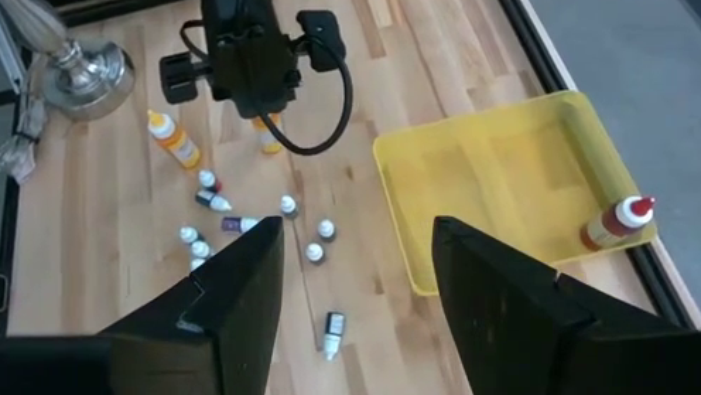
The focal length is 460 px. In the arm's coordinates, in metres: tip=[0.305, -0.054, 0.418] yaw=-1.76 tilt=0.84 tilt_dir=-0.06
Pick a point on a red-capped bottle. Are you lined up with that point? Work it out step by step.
Red-capped bottle: at (626, 217)
Going straight down, the gripper lands at: (392, 364)
Gap right in the image ≈ 0.232 m
Gap up in the image ≈ 0.120 m
Image right, in the arm's axes = (cos(yaw), sin(yaw)) = (cos(-1.76), sin(-1.76)) = (-0.188, -0.982)
Image up, in the arm's axes = (-sin(yaw), cos(yaw)) = (0.982, -0.188)
Move = gap right × image right + gap up × image up = 0.232 × (-0.188, -0.982) + 0.120 × (0.982, -0.188) = (0.074, -0.250) m
Target = tip + move = (0.305, -0.054) + (0.074, -0.250) = (0.379, -0.304) m
Length of the move = √(0.074² + (-0.250)²) = 0.261 m
Lined up (within 0.02 m)? 0.261 ≥ 0.02, so no
